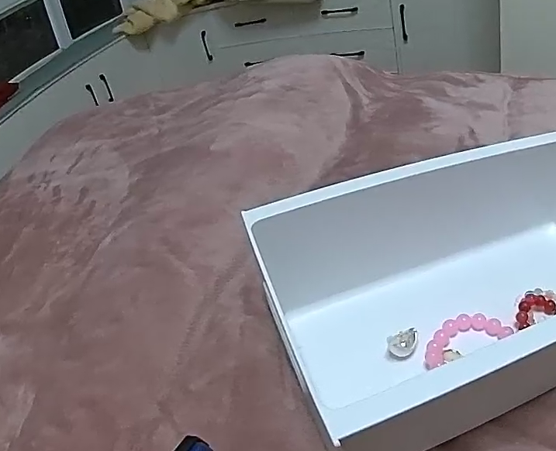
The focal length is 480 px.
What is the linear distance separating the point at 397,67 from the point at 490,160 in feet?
4.412

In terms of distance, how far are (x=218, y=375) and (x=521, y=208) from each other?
293 mm

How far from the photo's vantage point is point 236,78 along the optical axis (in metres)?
0.780

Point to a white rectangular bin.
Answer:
(543,358)

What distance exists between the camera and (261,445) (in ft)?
0.942

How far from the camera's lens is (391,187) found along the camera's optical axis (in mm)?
338

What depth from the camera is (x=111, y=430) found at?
31.8 centimetres

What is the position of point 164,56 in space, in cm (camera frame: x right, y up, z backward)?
(-51.1, 72.1, -191.9)

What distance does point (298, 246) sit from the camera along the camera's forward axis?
0.344 meters

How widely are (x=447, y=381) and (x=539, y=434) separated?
120 millimetres

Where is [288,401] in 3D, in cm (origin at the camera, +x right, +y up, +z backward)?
(0.4, -11.8, -30.9)

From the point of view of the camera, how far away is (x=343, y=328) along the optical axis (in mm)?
362

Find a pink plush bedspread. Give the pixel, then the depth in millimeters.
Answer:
(104, 270), 455 millimeters

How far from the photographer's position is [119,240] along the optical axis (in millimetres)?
484

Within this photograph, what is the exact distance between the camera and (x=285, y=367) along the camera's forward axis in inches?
13.03

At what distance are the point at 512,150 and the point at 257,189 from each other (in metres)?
0.261

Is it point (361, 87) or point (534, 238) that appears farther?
point (361, 87)

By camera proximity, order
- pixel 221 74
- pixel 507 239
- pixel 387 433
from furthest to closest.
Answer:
pixel 221 74
pixel 507 239
pixel 387 433

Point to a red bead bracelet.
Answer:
[536, 308]

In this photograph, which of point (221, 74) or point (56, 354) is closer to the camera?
point (56, 354)

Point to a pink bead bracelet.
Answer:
[464, 335]
